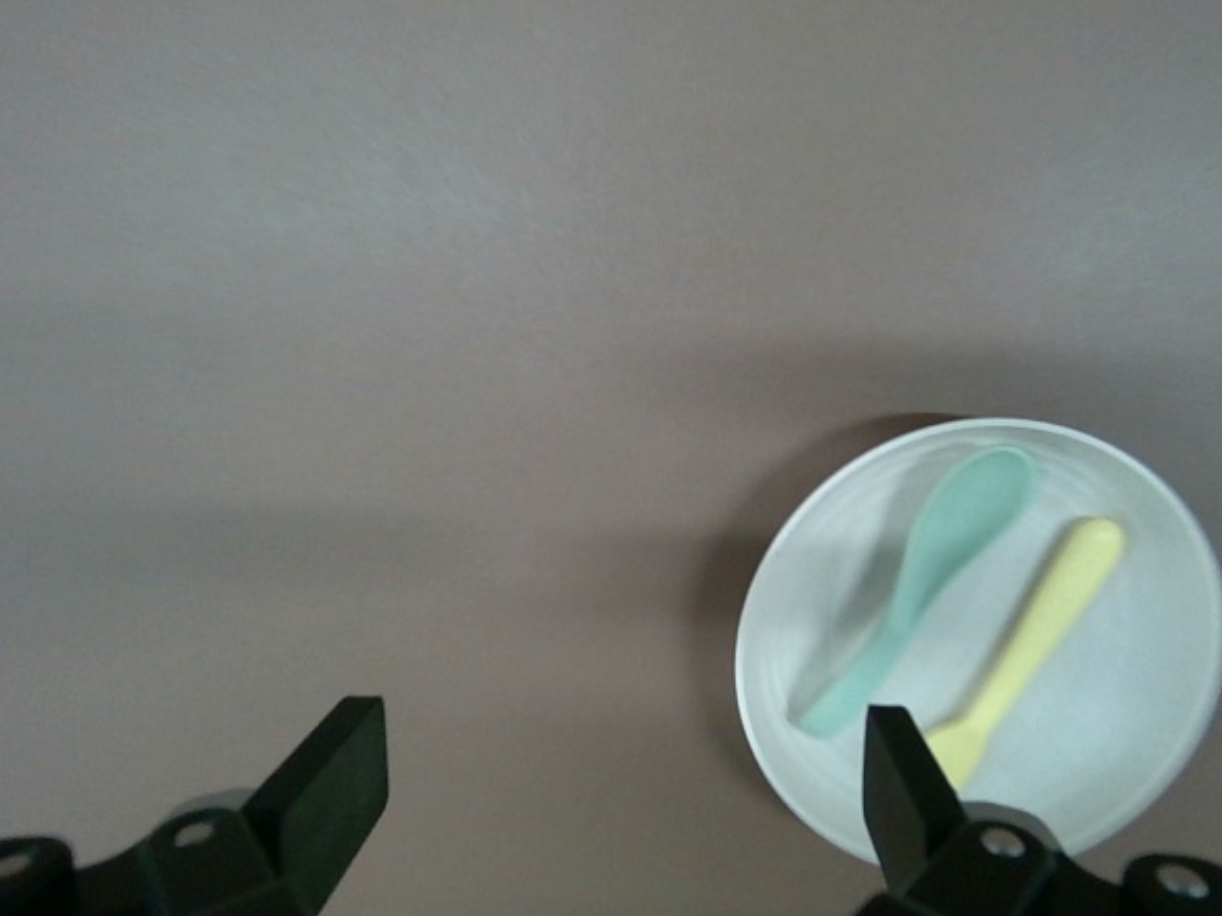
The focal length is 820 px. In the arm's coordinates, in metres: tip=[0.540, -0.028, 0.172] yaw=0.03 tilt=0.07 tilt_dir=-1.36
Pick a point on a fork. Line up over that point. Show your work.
Fork: at (1038, 634)
Going straight down, the gripper lands at: (648, 526)
Gap right in the image ≈ 0.165 m
Gap up in the image ≈ -0.049 m
Image right, in the arm's axes = (cos(yaw), sin(yaw)) = (cos(0.03), sin(0.03)) = (1.000, 0.030)
Image up, in the arm's axes = (-sin(yaw), cos(yaw)) = (-0.030, 1.000)
Move = gap right × image right + gap up × image up = 0.165 × (1.000, 0.030) + (-0.049) × (-0.030, 1.000) = (0.166, -0.044) m
New position = tip + move = (0.540, -0.028) + (0.166, -0.044) = (0.706, -0.072) m
Distance to move = √(0.166² + (-0.044)²) = 0.172 m
Lined up before the move (within 0.02 m)? 0.172 ≥ 0.02, so no
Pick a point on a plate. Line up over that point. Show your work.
Plate: at (1143, 717)
Going straight down, the gripper lands at: (648, 526)
Gap right in the image ≈ 0.213 m
Gap up in the image ≈ -0.088 m
Image right, in the arm's axes = (cos(yaw), sin(yaw)) = (cos(0.03), sin(0.03)) = (1.000, 0.030)
Image up, in the arm's axes = (-sin(yaw), cos(yaw)) = (-0.030, 1.000)
Move = gap right × image right + gap up × image up = 0.213 × (1.000, 0.030) + (-0.088) × (-0.030, 1.000) = (0.216, -0.082) m
New position = tip + move = (0.540, -0.028) + (0.216, -0.082) = (0.756, -0.110) m
Distance to move = √(0.216² + (-0.082)²) = 0.231 m
Lined up before the move (within 0.02 m)? 0.231 ≥ 0.02, so no
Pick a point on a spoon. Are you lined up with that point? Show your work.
Spoon: at (929, 579)
Going straight down, the gripper lands at: (648, 526)
Gap right in the image ≈ 0.115 m
Gap up in the image ≈ -0.021 m
Image right, in the arm's axes = (cos(yaw), sin(yaw)) = (cos(0.03), sin(0.03)) = (1.000, 0.030)
Image up, in the arm's axes = (-sin(yaw), cos(yaw)) = (-0.030, 1.000)
Move = gap right × image right + gap up × image up = 0.115 × (1.000, 0.030) + (-0.021) × (-0.030, 1.000) = (0.116, -0.018) m
New position = tip + move = (0.540, -0.028) + (0.116, -0.018) = (0.656, -0.046) m
Distance to move = √(0.116² + (-0.018)²) = 0.117 m
Lined up (within 0.02 m)? 0.117 ≥ 0.02, so no
